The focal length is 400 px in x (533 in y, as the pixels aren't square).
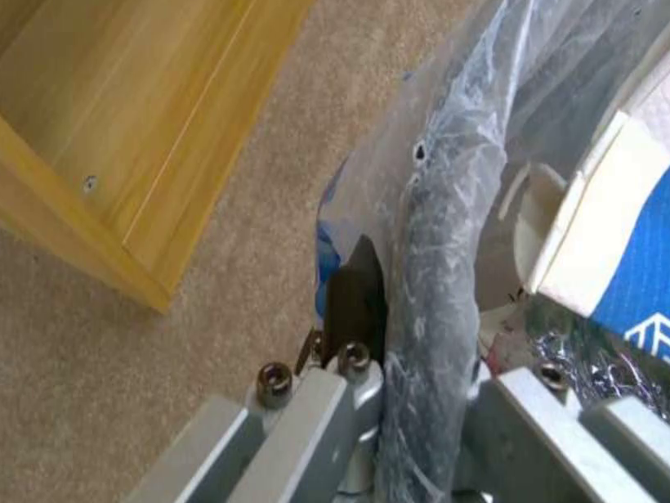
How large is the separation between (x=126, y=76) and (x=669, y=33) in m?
0.466

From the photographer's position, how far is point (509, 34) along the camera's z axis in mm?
102

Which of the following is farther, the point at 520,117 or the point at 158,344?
the point at 158,344

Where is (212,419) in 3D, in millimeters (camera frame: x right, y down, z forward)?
(-25, 26, 81)

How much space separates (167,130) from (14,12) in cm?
28.9

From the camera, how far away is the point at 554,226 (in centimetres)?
12.9

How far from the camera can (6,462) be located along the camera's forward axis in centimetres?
39.8

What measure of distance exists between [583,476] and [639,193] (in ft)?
0.313

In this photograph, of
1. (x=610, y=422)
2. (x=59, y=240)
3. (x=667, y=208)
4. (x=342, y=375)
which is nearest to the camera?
(x=610, y=422)

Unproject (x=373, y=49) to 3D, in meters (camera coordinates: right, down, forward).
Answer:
(0.051, -0.196, 0.517)

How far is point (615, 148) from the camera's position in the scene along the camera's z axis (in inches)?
4.85

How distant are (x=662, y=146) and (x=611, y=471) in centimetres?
9.8

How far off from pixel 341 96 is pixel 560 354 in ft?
1.303

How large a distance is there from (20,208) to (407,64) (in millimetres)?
422

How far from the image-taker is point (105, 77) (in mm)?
441

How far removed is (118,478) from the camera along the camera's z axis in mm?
375

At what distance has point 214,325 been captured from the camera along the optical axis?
41.3 centimetres

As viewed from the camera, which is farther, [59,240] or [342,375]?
[59,240]

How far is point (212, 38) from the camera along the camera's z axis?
442 mm

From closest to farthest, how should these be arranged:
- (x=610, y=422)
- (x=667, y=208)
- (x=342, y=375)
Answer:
1. (x=610, y=422)
2. (x=342, y=375)
3. (x=667, y=208)

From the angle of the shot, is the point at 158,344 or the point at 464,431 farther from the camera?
the point at 158,344

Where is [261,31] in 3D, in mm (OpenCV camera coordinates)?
(-88, -198, 483)

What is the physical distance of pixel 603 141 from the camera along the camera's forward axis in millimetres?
123
